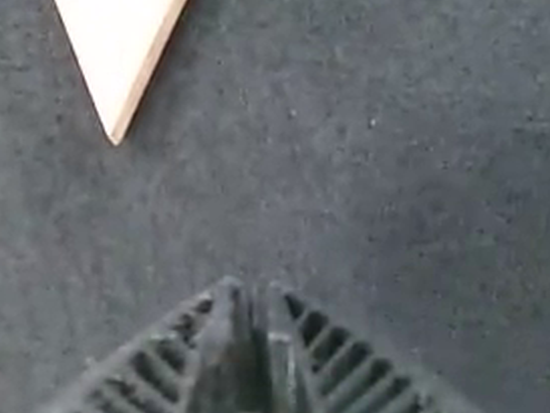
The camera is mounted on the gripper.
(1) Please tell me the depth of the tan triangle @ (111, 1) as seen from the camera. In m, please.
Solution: Roughly 0.165 m
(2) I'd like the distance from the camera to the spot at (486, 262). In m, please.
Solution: Roughly 0.159 m
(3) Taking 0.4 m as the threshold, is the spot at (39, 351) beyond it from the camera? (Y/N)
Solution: N
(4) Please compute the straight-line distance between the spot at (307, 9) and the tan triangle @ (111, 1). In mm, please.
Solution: Roughly 35 mm
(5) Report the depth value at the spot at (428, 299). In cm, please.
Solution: Roughly 16.0 cm
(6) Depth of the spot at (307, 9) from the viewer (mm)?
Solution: Roughly 170 mm
